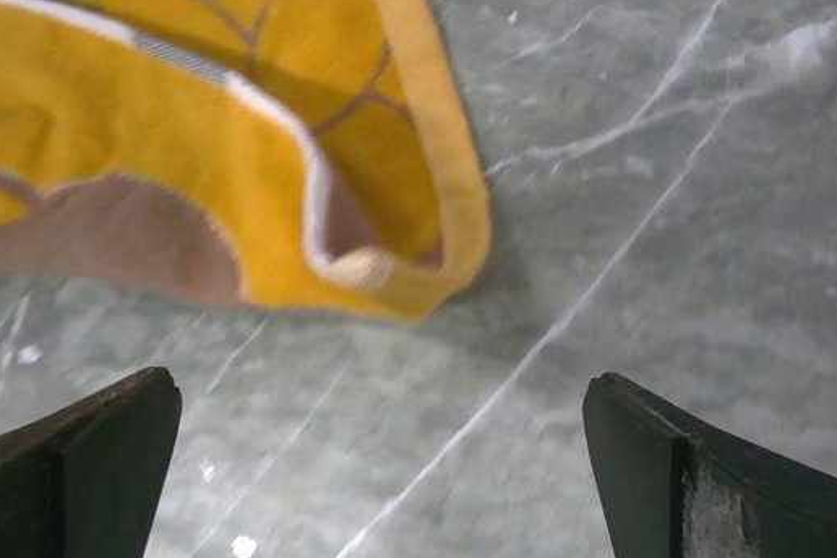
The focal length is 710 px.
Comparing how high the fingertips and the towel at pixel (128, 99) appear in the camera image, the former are lower.
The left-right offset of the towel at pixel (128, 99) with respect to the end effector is 3.7 in left.
